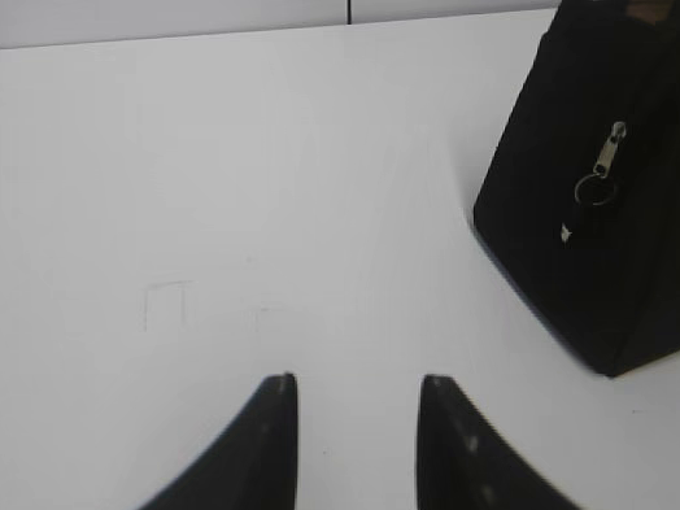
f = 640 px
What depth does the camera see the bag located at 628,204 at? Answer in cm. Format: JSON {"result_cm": 31}
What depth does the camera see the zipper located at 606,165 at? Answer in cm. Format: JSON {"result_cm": 31}
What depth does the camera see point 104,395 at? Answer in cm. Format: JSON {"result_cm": 38}
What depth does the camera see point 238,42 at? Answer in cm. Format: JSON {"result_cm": 67}
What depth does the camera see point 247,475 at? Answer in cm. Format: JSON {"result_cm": 8}
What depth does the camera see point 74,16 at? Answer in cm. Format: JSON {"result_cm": 64}
